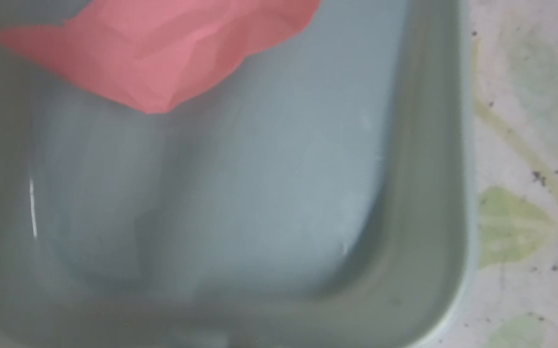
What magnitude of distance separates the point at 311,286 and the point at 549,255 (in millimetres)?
77

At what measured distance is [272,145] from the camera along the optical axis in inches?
3.88

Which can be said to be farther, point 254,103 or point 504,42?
point 504,42

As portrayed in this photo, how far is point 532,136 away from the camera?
0.398ft

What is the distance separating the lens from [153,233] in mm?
91

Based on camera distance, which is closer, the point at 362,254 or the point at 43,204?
the point at 43,204

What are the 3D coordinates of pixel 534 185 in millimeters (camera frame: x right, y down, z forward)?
(77, 3, 121)

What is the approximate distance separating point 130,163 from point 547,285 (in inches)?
5.23

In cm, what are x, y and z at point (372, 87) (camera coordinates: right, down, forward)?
(2.6, -2.4, 10.7)

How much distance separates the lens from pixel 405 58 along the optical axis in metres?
0.110

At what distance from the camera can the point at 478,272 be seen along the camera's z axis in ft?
0.383

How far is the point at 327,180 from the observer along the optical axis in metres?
0.103

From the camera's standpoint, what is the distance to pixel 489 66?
11.8 cm

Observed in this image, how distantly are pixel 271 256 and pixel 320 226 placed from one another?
0.054 ft

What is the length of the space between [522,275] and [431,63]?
0.222 feet

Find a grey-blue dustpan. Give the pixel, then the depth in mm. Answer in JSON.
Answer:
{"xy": [218, 199], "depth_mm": 95}

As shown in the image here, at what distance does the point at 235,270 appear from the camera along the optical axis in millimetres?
97
